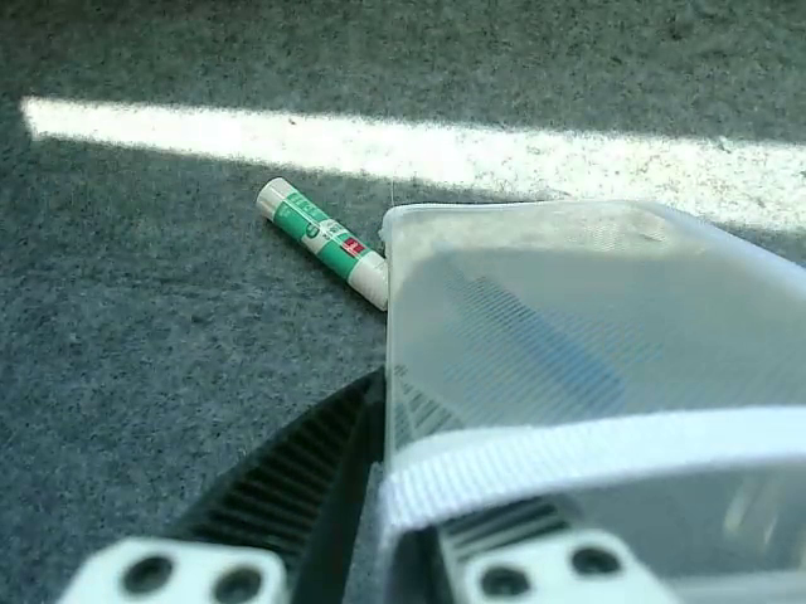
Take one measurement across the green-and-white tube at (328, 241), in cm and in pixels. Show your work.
Physical size ≈ 1.9 cm
Endpoints: (317, 257), (342, 225)
Size in pixels = √((342 - 317)² + (257 - 225)²) = 41 px
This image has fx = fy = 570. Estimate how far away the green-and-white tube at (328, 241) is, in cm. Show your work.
Distance = focal length · physical size / size in pixels = 570 · 1.9 / 41 = 26.4 cm
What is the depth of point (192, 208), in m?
0.287
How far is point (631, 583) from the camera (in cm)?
7.0
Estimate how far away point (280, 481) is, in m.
0.097
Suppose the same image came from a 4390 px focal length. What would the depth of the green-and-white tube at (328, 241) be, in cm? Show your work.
Distance = focal length · physical size / size in pixels = 4390 · 1.9 / 41 = 203.4 cm
